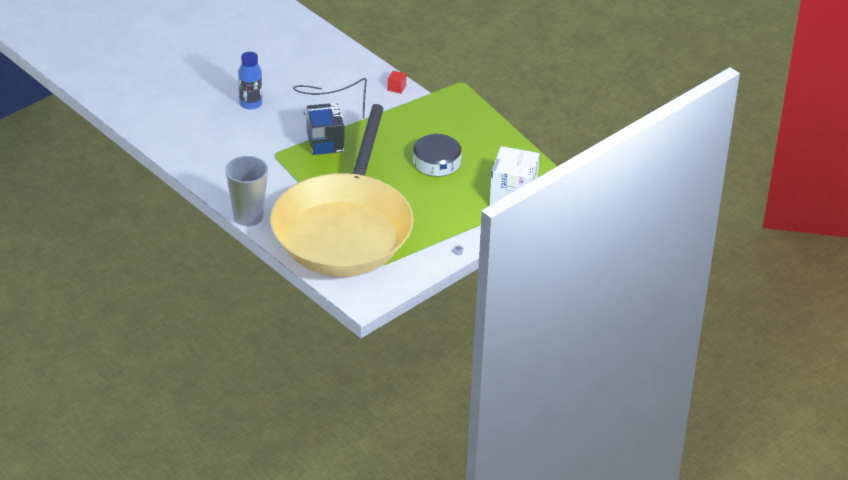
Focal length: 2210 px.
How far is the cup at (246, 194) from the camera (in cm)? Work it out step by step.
Physical size: about 11.7 cm
Endpoints: (246, 156), (246, 225)
Size in pixels = 225 - 156 = 69 px
Depth = focal length * physical size / size in pixels = 2210 * 11.7 / 69 = 374.7 cm
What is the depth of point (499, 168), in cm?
375.7
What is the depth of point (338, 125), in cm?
386.9
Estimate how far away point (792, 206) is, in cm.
493.3
